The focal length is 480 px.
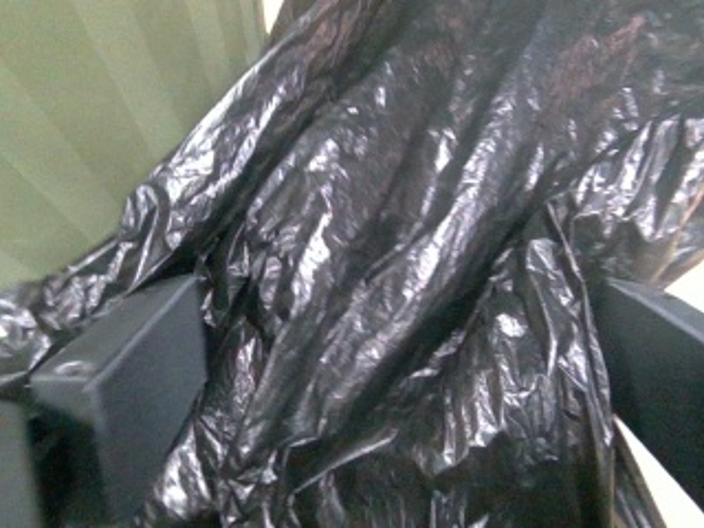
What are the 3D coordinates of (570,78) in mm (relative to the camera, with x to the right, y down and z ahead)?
(57, -48, 124)

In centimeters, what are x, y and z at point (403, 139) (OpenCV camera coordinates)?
(1.3, -3.1, 11.9)

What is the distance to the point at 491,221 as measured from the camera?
0.104 m

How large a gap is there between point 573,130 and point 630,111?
0.016 meters

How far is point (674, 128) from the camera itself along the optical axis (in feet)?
0.350

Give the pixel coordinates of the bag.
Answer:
(412,254)

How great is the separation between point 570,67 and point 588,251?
0.058 meters

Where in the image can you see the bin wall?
(25, 141)

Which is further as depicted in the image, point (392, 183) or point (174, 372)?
point (392, 183)

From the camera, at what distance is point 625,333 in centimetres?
8.7

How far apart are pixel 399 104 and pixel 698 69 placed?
7.7 cm

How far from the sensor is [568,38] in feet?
0.429

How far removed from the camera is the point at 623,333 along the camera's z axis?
0.288ft

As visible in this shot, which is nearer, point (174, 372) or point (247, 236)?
point (174, 372)

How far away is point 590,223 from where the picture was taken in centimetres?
9.8

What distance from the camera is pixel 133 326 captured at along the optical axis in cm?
7.3

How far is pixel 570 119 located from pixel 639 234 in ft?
0.120

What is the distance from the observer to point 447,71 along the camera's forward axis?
130 millimetres
